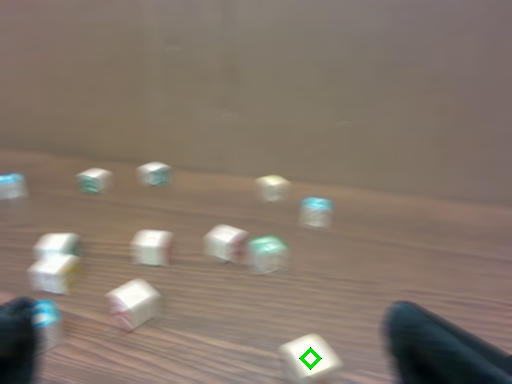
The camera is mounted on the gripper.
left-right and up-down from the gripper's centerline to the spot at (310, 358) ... 67mm right; 152mm down.
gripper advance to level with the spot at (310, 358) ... 112mm.
